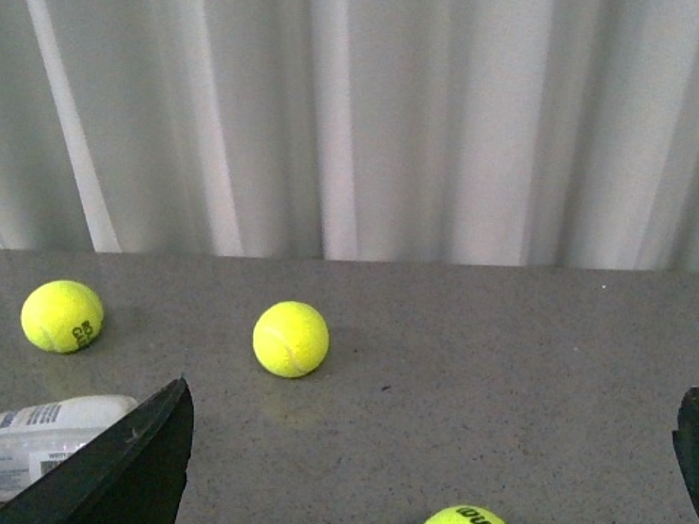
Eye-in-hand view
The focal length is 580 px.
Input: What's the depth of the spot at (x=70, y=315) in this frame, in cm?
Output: 54.0 centimeters
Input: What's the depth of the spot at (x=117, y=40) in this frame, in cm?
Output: 60.9 centimeters
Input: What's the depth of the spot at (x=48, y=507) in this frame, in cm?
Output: 7.0 centimeters
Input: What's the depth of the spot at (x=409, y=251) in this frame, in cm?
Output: 73.3 centimeters
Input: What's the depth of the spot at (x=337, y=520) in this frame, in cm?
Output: 39.4 centimeters
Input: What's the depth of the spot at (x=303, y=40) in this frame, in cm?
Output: 60.3 centimeters
